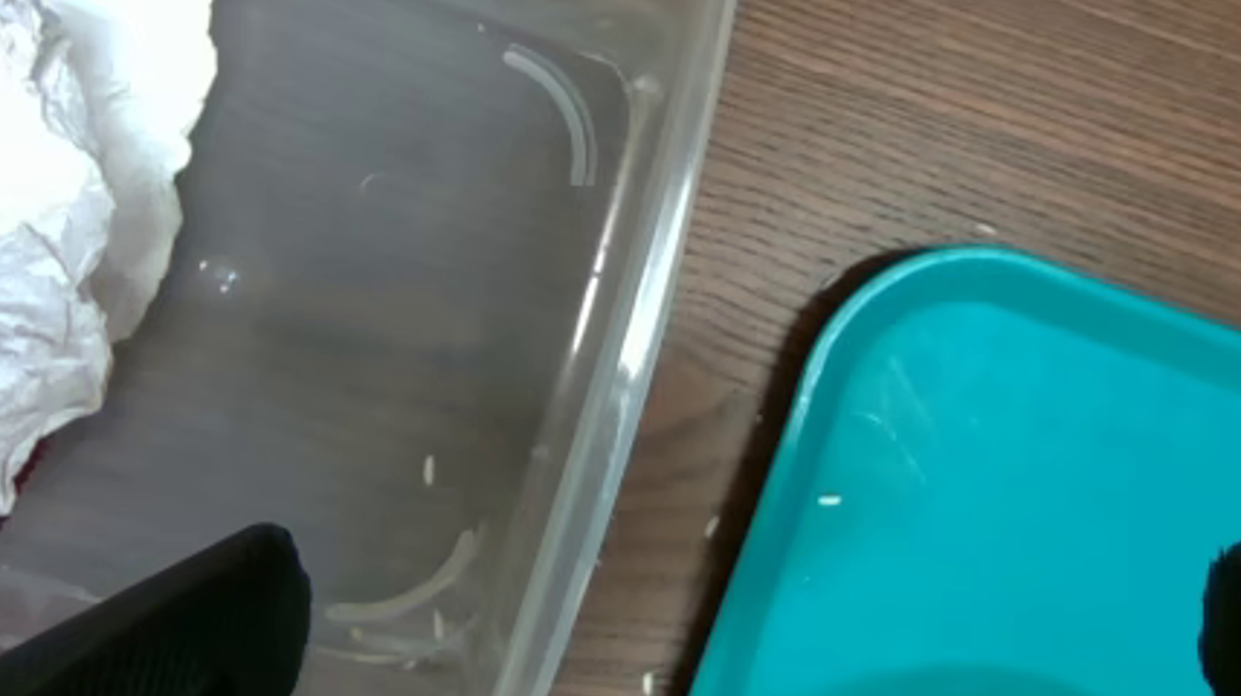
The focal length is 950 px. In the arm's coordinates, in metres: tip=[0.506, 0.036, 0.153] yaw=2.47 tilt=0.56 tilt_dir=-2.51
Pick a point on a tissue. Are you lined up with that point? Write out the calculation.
Tissue: pixel (18, 27)
Where the gripper would land: (659, 423)
Offset right in the image ≈ -0.128 m
Offset up in the image ≈ 0.082 m
Image right, in the arm's axes = (cos(yaw), sin(yaw)) = (cos(2.47), sin(2.47)) = (-0.783, 0.622)
Image up, in the arm's axes = (-sin(yaw), cos(yaw)) = (-0.622, -0.783)
Move = offset right · image right + offset up · image up = -0.128 · (-0.783, 0.622) + 0.082 · (-0.622, -0.783) = (0.049, -0.144) m
Target = tip + move = (0.506, 0.036) + (0.049, -0.144) = (0.555, -0.108) m
Distance to move = √(0.049² + (-0.144)²) = 0.152 m
Lined up (within 0.02 m)? 0.152 ≥ 0.02, so no
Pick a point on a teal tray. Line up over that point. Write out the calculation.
Teal tray: pixel (1051, 436)
Where the gripper would land: (659, 423)
Offset right in the image ≈ 0.108 m
Offset up in the image ≈ -0.004 m
Image right, in the arm's axes = (cos(yaw), sin(yaw)) = (cos(2.47), sin(2.47)) = (-0.783, 0.622)
Image up, in the arm's axes = (-sin(yaw), cos(yaw)) = (-0.622, -0.783)
Move = offset right · image right + offset up · image up = 0.108 · (-0.783, 0.622) + (-0.004) · (-0.622, -0.783) = (-0.082, 0.070) m
Target = tip + move = (0.506, 0.036) + (-0.082, 0.070) = (0.424, 0.106) m
Distance to move = √((-0.082)² + 0.070²) = 0.108 m
Already lined up (within 0.02 m)? 0.108 ≥ 0.02, so no
